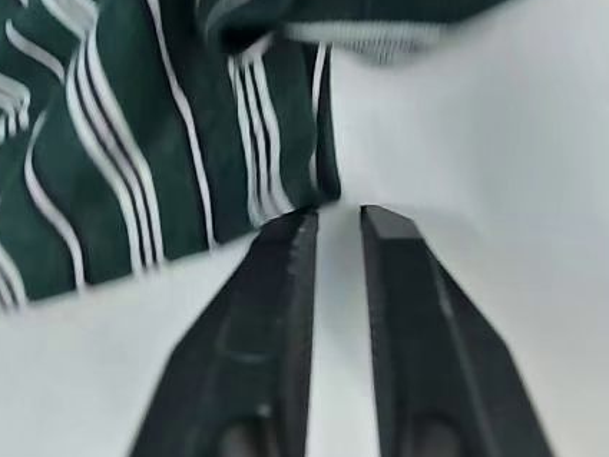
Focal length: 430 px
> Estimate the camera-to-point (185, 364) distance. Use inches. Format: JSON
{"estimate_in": 2.5}
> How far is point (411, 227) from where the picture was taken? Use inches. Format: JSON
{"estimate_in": 3.4}
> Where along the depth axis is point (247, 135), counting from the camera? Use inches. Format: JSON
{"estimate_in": 4.1}
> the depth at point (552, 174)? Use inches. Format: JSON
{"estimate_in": 3.3}
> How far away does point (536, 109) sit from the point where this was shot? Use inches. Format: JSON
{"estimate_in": 3.3}
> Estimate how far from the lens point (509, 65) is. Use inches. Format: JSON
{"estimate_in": 3.4}
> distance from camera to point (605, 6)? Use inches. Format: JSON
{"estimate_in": 3.1}
